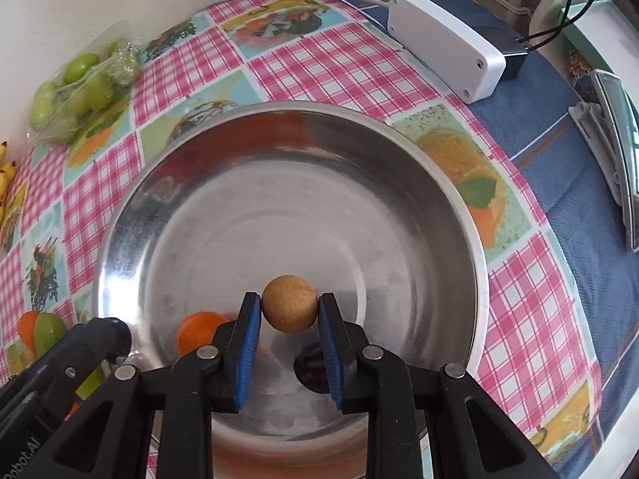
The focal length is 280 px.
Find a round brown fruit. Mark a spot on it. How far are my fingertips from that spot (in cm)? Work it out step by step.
Where the fingertips would meet: at (288, 303), depth ~ 12.9 cm
Round brown fruit: at (290, 303), depth ~ 11.4 cm
Forward = object depth - fingertip depth = 11.4 - 12.9 = -1.5 cm
Right of the fingertips ~ 0.1 cm
Down from the fingertips ~ -0.5 cm
Total distance = sqrt(forward**2 + right**2 + down**2) = sqrt((-1.5)**2 + 0.1**2 + (-0.5)**2) = 1.6 cm
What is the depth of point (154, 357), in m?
0.157
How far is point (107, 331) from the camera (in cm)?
11.6
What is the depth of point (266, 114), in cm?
16.0
